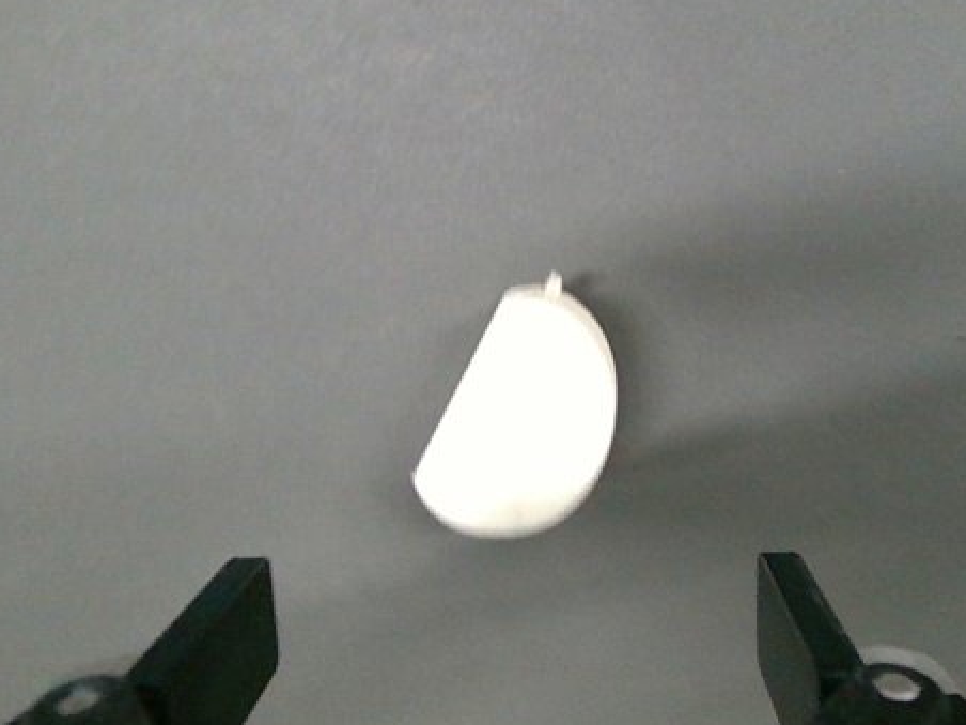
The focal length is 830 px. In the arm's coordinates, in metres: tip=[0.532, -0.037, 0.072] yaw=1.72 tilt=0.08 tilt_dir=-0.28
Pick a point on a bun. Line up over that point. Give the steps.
Bun: pixel (520, 411)
Where the gripper would land: (538, 499)
Error right in the picture ~ -0.005 m
Error up in the picture ~ 0.022 m
Picture right, in the arm's axes = (cos(yaw), sin(yaw)) = (cos(1.72), sin(1.72)) = (-0.149, 0.989)
Picture up, in the arm's axes = (-sin(yaw), cos(yaw)) = (-0.989, -0.149)
Move = error right * picture right + error up * picture up = -0.005 * (-0.149, 0.989) + 0.022 * (-0.989, -0.149) = (-0.021, -0.008) m
Target = tip + move = (0.532, -0.037) + (-0.021, -0.008) = (0.511, -0.045) m
Length of the move = sqrt((-0.021)**2 + (-0.008)**2) = 0.022 m
Lined up before the move (within 0.02 m)? 0.022 >= 0.02, so no
